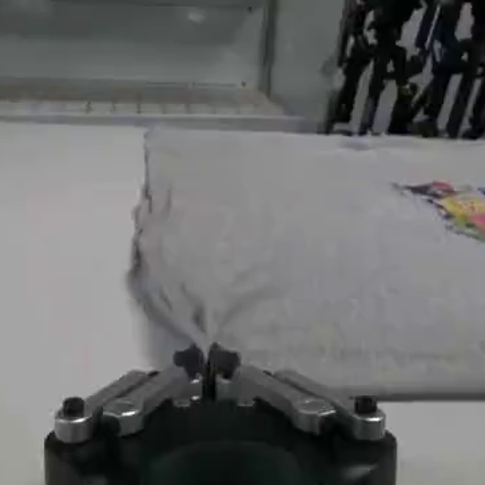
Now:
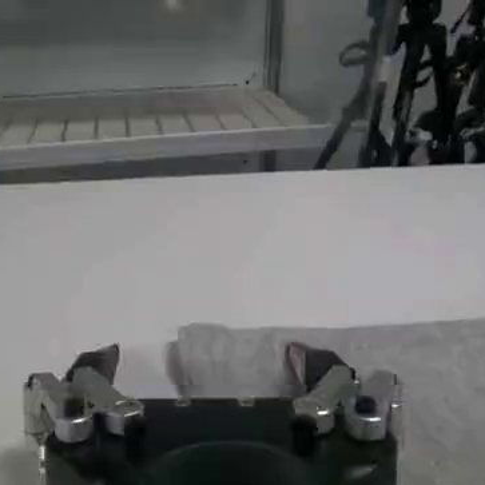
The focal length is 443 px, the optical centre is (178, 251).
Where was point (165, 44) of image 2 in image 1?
[176, 47]
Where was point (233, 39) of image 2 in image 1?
[233, 47]
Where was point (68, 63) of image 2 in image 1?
[95, 56]
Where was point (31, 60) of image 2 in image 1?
[65, 52]
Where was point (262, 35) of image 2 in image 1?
[258, 46]
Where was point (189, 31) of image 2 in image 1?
[197, 38]
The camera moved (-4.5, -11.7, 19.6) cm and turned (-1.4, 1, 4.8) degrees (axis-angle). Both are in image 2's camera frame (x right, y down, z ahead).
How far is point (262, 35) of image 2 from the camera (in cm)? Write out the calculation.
Same point in image 1: (258, 46)
Lens distortion: small
Corrected for the turn = (258, 46) rotated by (1.4, -1, -4.8) degrees = (233, 28)
Parallax in x = 233 - 262 = -29 px
Pixels from centre = 233 - 178 = 55 px
Depth = (focal length * move right - pixels from centre * move ahead) / parallax = (443 * (-4.5) - 55 * 19.6) / (-29) = (-1993.5 - 1078) / (-29) = -3071.5 / (-29) = 105.9 cm
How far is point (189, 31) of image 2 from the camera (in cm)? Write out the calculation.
Same point in image 1: (197, 38)
Lens distortion: small
Corrected for the turn = (197, 38) rotated by (1.4, -1, -4.8) degrees = (171, 24)
Parallax in x = 171 - 189 = -18 px
Pixels from centre = 171 - 178 = -7 px
Depth = (focal length * move right - pixels from centre * move ahead) / parallax = (443 * (-4.5) - (-7) * 19.6) / (-18) = (-1993.5 - (-137.2)) / (-18) = -1856.3 / (-18) = 103.1 cm
